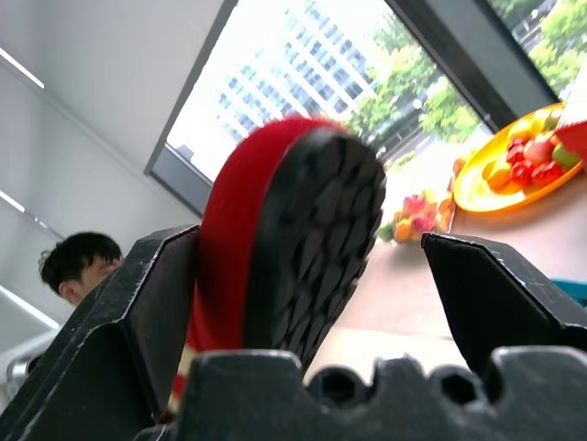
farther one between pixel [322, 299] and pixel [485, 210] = pixel [485, 210]
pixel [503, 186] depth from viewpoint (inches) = 19
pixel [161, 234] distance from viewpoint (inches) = 3
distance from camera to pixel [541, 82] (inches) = 31
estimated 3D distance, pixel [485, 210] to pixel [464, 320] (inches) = 18
